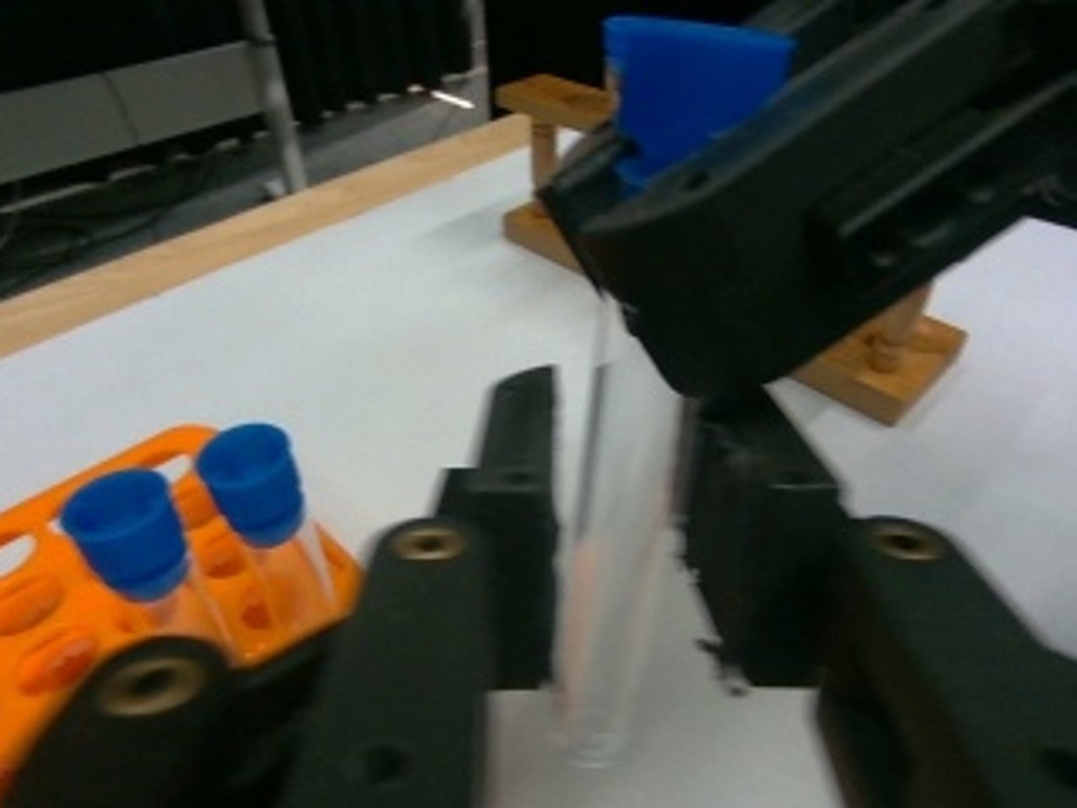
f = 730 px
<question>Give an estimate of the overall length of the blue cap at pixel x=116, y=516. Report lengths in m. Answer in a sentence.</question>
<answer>Measured end to end, the blue cap at pixel x=116, y=516 is approximately 0.022 m.</answer>
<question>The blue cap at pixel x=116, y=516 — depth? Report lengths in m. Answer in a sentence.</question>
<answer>The camera's distance to the blue cap at pixel x=116, y=516 comes out to 0.117 m.</answer>
